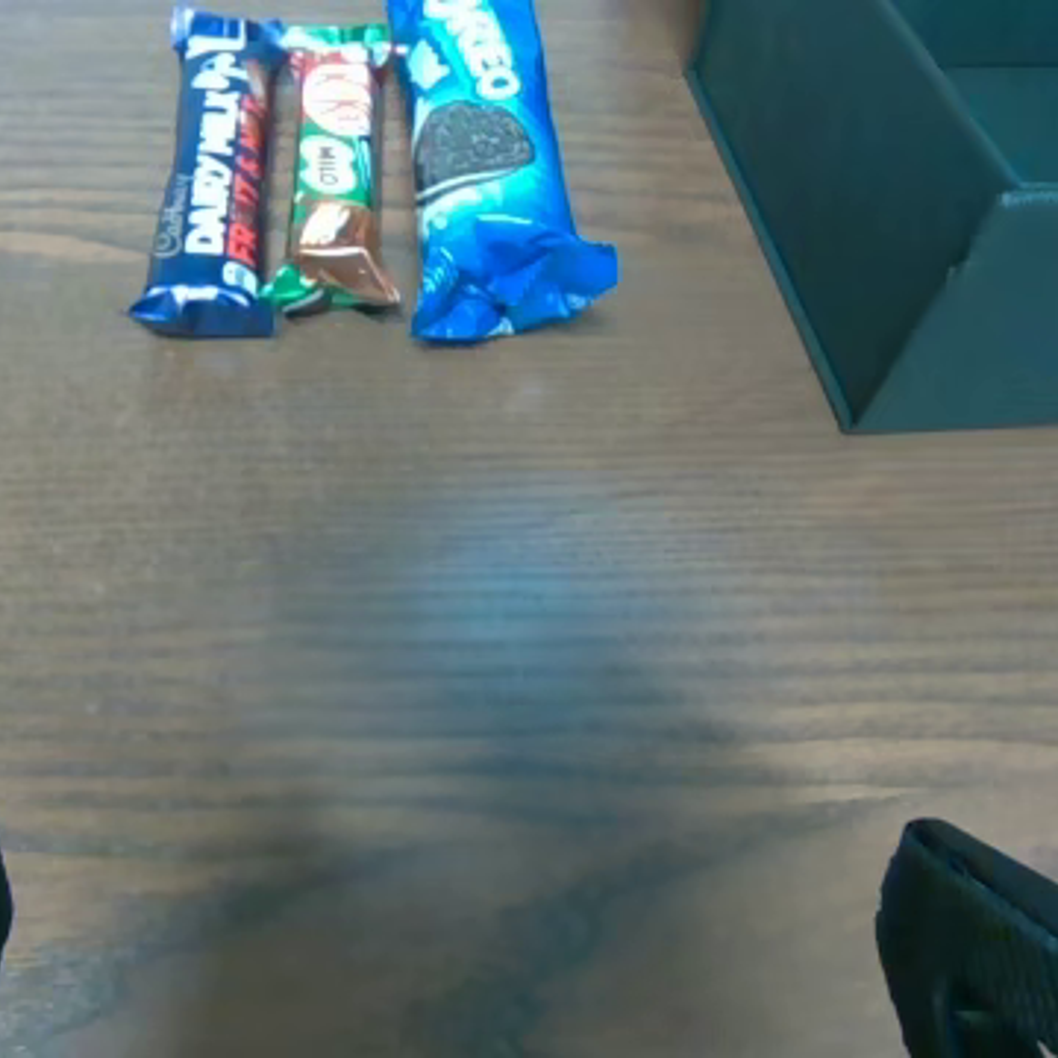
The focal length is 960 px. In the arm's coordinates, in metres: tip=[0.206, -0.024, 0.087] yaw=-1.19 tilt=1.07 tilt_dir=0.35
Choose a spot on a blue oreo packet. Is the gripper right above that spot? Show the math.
Blue oreo packet: pixel (518, 274)
Where the gripper would land: (400, 1019)
Error right in the picture ≈ 0.026 m
Error up in the picture ≈ 0.176 m
Picture right, in the arm's axes = (cos(yaw), sin(yaw)) = (cos(-1.19), sin(-1.19)) = (0.372, -0.928)
Picture up, in the arm's axes = (-sin(yaw), cos(yaw)) = (0.928, 0.372)
Move = error right × picture right + error up × picture up = 0.026 × (0.372, -0.928) + 0.176 × (0.928, 0.372) = (0.173, 0.041) m
Target = tip + move = (0.206, -0.024) + (0.173, 0.041) = (0.379, 0.017) m
Length of the move = √(0.173² + 0.041²) = 0.178 m
Lined up (within 0.02 m)? 0.178 ≥ 0.02, so no
